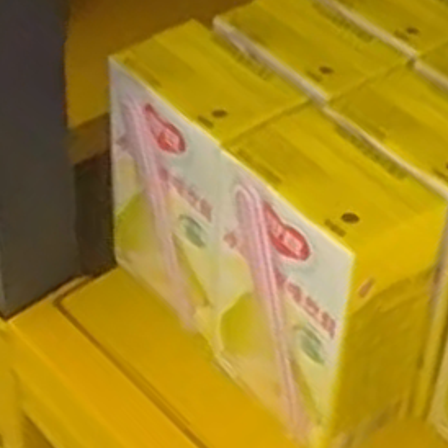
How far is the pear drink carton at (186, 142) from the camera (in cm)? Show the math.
Opposite edges: (198, 22), (198, 334)
Physical size ≈ 11.7 cm
Apparent size = 334 − 22 = 312 px
Focal length ≈ 1100 px
Distance from the camera = focal length × physical size ÷ apparent size = 1100 × 11.7 ÷ 312 = 41.2 cm
